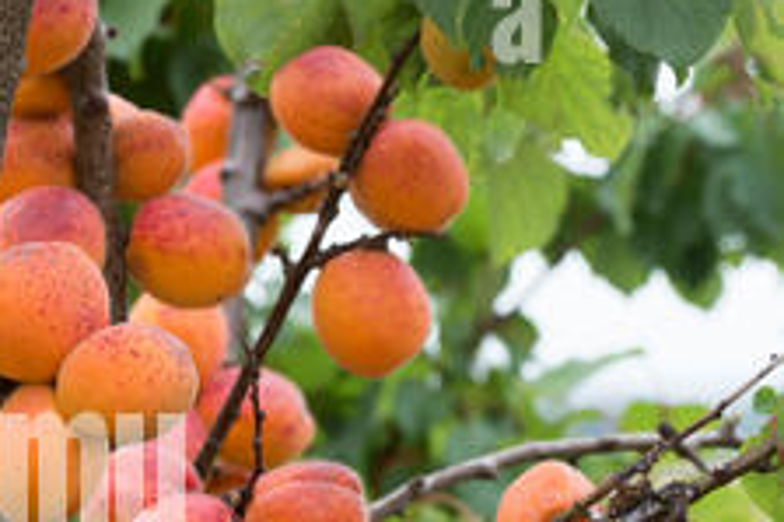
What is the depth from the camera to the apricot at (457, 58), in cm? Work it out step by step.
Opposite edges: (418, 33), (495, 77)
True span across the line of sight ≈ 3.3 cm
Span in the image = √((495 − 418)² + (77 − 33)²) = 89 px
Focal length ≈ 3800 px
Depth = focal length × true span / span in the image = 3800 × 3.3 / 89 = 140.9 cm
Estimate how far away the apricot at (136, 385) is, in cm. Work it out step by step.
Opposite edges: (54, 383), (199, 383)
True span across the line of sight ≈ 4.8 cm
Span in the image = 199 − 54 = 145 px
Depth = focal length × true span / span in the image = 3800 × 4.8 / 145 = 125.8 cm
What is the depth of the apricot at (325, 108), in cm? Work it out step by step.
Opposite edges: (348, 49), (294, 141)
True span across the line of sight ≈ 4.0 cm
Span in the image = √((348 − 294)² + (141 − 49)²) = 107 px
Depth = focal length × true span / span in the image = 3800 × 4.0 / 107 = 142.1 cm
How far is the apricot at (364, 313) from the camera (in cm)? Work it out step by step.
Opposite edges: (372, 249), (372, 378)
True span across the line of sight ≈ 4.8 cm
Span in the image = 378 − 249 = 129 px
Depth = focal length × true span / span in the image = 3800 × 4.8 / 129 = 141.4 cm
